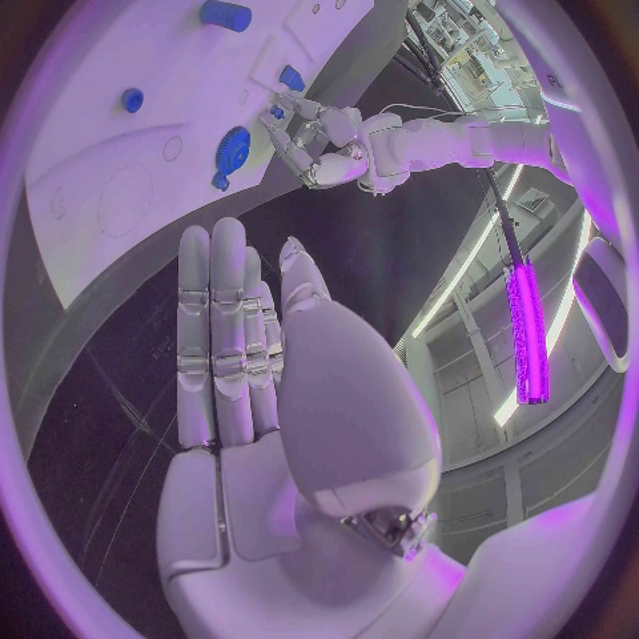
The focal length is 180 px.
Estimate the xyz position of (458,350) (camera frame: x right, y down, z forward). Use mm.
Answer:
(2132, 382, 2115)

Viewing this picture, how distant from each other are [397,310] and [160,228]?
1.310 meters

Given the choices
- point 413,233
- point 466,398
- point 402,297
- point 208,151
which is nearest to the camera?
point 208,151

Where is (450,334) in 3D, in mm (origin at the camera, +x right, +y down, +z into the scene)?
(2149, 207, 2329)

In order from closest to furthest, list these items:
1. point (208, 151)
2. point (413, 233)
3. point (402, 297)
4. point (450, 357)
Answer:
point (208, 151), point (413, 233), point (402, 297), point (450, 357)

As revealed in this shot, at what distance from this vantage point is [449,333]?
2354mm

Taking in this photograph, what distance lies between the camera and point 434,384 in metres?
2.129

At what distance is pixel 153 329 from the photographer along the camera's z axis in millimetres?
558

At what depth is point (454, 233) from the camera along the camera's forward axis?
0.892 metres

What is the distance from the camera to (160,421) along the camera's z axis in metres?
0.508

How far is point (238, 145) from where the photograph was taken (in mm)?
192

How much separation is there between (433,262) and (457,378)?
72.87 inches

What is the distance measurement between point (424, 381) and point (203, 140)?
246.8 centimetres

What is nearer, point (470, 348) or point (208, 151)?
point (208, 151)

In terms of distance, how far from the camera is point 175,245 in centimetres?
23.6

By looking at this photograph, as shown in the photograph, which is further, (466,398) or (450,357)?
(450,357)

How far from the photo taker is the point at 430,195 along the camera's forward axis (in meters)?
0.798

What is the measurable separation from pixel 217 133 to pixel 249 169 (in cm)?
13.8

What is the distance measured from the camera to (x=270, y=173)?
0.379 metres

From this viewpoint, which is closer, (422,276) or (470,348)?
(422,276)

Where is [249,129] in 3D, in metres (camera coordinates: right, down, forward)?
(-0.097, -0.229, 0.205)

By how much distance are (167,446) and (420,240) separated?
153.0 cm

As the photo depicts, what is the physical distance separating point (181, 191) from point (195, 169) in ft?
0.091
